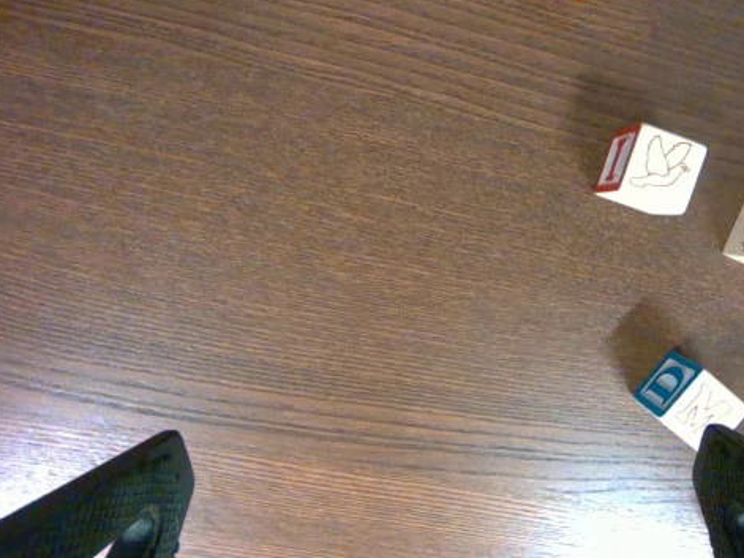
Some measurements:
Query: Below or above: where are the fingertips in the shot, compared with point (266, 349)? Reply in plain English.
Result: In the shot, the fingertips are below point (266, 349).
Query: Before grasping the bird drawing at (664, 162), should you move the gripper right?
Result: Yes.
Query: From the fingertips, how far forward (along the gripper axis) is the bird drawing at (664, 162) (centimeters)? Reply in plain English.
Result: In the pointing direction, the distance still to close between the jaws and the bird drawing at (664, 162) is 13.8 centimeters.
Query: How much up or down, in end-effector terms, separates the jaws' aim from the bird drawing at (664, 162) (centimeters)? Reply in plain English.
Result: In the gripper frame, the vertical correction needed to align with the bird drawing at (664, 162) is 2.1 centimeters up.
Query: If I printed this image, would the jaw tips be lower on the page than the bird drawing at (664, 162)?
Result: Yes.
